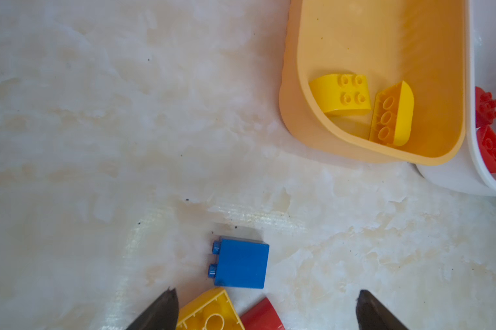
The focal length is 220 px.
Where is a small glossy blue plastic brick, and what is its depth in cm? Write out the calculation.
Location: (240, 270)
Endpoints: (217, 261), (266, 266)
Apparent size = √((266 - 217)² + (266 - 261)²) = 49 px
True size ≈ 3.8 cm
Distance from the camera = focal length · true size / apparent size = 220 · 3.8 / 49 = 17.1 cm
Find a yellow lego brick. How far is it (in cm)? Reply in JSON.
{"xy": [209, 325], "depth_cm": 15.2}
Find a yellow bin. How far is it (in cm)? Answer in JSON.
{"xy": [389, 33], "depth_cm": 25.6}
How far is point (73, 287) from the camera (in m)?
0.144
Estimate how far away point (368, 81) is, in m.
0.239
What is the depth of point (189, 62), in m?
0.184
